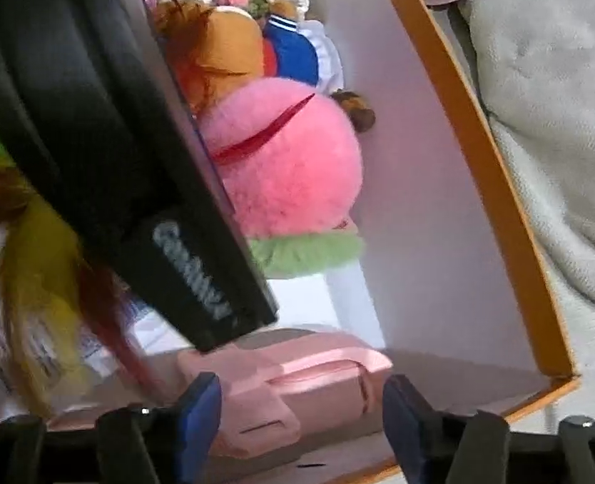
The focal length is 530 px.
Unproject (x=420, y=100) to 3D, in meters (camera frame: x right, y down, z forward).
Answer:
(0.054, -0.063, 0.228)

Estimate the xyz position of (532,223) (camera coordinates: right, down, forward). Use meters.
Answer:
(0.160, -0.013, 0.340)

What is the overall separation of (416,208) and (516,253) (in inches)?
2.29

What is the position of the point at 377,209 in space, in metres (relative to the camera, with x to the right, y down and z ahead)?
(0.039, -0.016, 0.260)

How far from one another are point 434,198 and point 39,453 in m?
0.19

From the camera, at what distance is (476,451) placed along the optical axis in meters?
0.08

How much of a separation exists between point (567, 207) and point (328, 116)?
0.21 metres

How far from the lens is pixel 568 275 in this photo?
32.5 cm

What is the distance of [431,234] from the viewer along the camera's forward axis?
23.1cm

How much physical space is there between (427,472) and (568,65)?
354 mm

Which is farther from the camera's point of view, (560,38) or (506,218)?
(560,38)

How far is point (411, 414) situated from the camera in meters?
0.10

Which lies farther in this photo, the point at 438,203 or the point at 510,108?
the point at 510,108

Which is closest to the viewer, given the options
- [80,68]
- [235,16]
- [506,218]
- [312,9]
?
[80,68]

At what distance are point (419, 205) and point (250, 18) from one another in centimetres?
11.6

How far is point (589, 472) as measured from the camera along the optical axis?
6.5 cm

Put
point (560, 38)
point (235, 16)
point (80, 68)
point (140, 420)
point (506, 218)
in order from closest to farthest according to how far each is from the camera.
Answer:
point (80, 68) → point (140, 420) → point (506, 218) → point (235, 16) → point (560, 38)

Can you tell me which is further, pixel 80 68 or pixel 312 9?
pixel 312 9

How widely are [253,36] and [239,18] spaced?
0.037 ft

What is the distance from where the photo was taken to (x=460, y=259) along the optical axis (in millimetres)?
217

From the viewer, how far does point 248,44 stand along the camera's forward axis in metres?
0.22

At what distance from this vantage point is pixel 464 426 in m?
0.09

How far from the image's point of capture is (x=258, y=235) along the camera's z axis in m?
0.23
